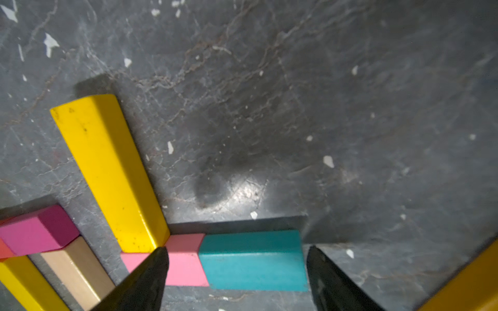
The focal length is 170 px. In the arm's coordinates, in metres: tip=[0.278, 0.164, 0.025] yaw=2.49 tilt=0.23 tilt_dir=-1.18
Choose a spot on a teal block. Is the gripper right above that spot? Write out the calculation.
Teal block: at (253, 261)
Where the gripper would land: (243, 251)
Offset right in the picture ~ 0.006 m
Offset up in the picture ~ -0.005 m
Picture right, in the arm's axes = (cos(yaw), sin(yaw)) = (cos(2.49), sin(2.49)) = (-0.795, 0.606)
Picture up, in the arm's axes = (-sin(yaw), cos(yaw)) = (-0.606, -0.795)
Move = offset right * picture right + offset up * picture up = 0.006 * (-0.795, 0.606) + (-0.005) * (-0.606, -0.795) = (-0.002, 0.008) m
Target = tip + move = (0.278, 0.164) + (-0.002, 0.008) = (0.276, 0.172) m
Distance to move = sqrt((-0.002)**2 + 0.008**2) = 0.008 m
Lined up (within 0.02 m)? 0.008 < 0.02, so yes
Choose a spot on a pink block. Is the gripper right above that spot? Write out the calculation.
Pink block: at (185, 269)
Where the gripper would land: (243, 251)
Offset right in the picture ~ -0.036 m
Offset up in the picture ~ -0.021 m
Picture right, in the arm's axes = (cos(yaw), sin(yaw)) = (cos(2.49), sin(2.49)) = (-0.795, 0.606)
Picture up, in the arm's axes = (-sin(yaw), cos(yaw)) = (-0.606, -0.795)
Move = offset right * picture right + offset up * picture up = -0.036 * (-0.795, 0.606) + (-0.021) * (-0.606, -0.795) = (0.041, -0.005) m
Target = tip + move = (0.278, 0.164) + (0.041, -0.005) = (0.319, 0.159) m
Distance to move = sqrt(0.041**2 + (-0.005)**2) = 0.041 m
Lined up (within 0.02 m)? 0.041 >= 0.02, so no
